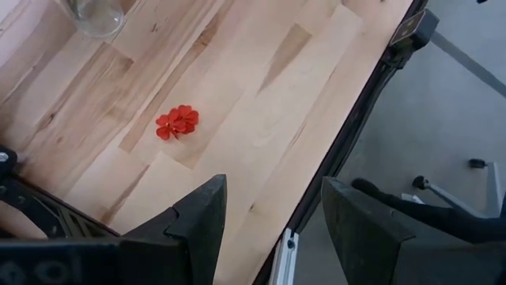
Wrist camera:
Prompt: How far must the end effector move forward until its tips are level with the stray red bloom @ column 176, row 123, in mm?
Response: 203 mm along the approach axis.

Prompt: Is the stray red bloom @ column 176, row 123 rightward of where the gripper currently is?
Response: No.

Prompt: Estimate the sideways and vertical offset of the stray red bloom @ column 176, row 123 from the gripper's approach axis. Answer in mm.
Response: Move 105 mm to the left and 26 mm down.

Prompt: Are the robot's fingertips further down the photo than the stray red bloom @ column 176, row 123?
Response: Yes.

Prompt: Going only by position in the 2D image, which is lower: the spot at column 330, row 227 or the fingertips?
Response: In the 2D image, the spot at column 330, row 227 appears lower than the fingertips.

